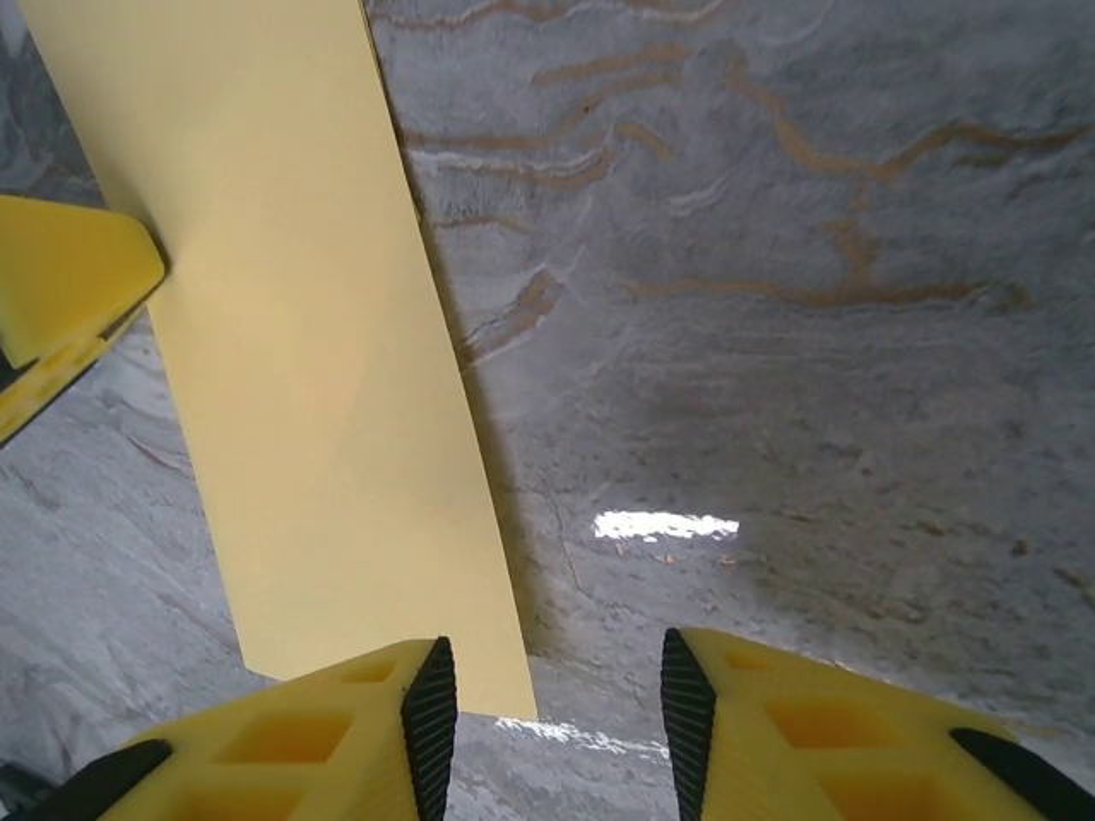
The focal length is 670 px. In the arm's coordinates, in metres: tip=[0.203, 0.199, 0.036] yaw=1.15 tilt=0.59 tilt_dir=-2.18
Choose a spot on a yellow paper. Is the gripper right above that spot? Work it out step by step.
Yellow paper: at (233, 127)
Spot straight below the gripper: (637, 577)
Error right in the picture ≈ -0.086 m
Error up in the picture ≈ 0.074 m
Picture right, in the arm's axes = (cos(yaw), sin(yaw)) = (cos(1.15), sin(1.15)) = (0.408, 0.913)
Picture up, in the arm's axes = (-sin(yaw), cos(yaw)) = (-0.913, 0.408)
Move = error right · picture right + error up · picture up = -0.086 · (0.408, 0.913) + 0.074 · (-0.913, 0.408) = (-0.103, -0.048) m
Goal = tip + move = (0.203, 0.199) + (-0.103, -0.048) = (0.100, 0.151) m
Distance to move = √((-0.103)² + (-0.048)²) = 0.114 m
Lined up (within 0.02 m)? 0.114 ≥ 0.02, so no
